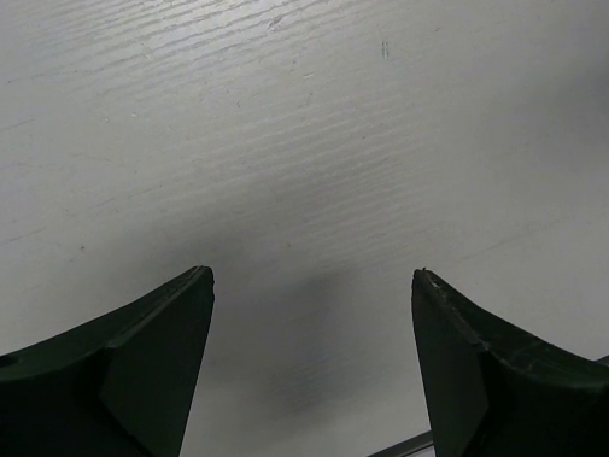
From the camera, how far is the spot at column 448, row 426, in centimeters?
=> approximately 10.3 centimeters
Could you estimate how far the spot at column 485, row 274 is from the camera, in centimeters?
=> approximately 24.2 centimeters
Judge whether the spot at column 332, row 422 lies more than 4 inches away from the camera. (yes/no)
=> yes
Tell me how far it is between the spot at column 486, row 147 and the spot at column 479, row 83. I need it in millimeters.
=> approximately 30 millimeters
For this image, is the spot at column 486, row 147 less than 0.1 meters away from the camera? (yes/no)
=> no
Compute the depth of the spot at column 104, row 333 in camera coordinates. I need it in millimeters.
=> approximately 93 millimeters
